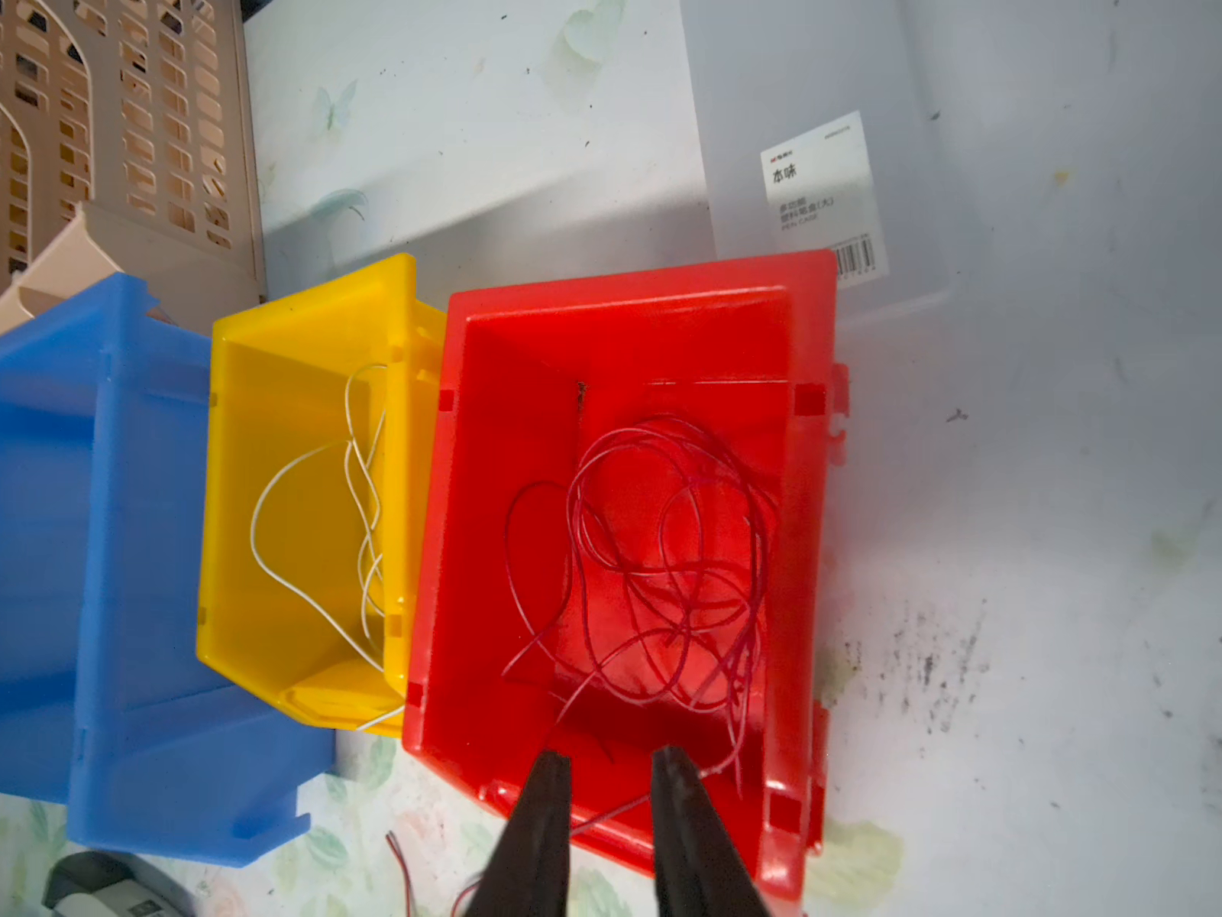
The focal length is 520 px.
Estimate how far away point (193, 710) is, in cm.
22.1
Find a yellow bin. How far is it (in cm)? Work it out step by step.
Position in the image: (353, 332)
Endpoints: (292, 716), (333, 281)
Apparent span = sqrt((333 - 292)^2 + (716 - 281)^2) = 437 px
True span ≈ 18.6 cm
Depth = focal length * true span / apparent span = 520 * 18.6 / 437 = 22.1 cm
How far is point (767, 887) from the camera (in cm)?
11.9
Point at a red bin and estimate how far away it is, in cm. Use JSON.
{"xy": [567, 377], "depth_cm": 22.6}
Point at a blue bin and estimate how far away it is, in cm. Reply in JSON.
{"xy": [88, 714], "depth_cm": 19.2}
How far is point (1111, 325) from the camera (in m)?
0.160
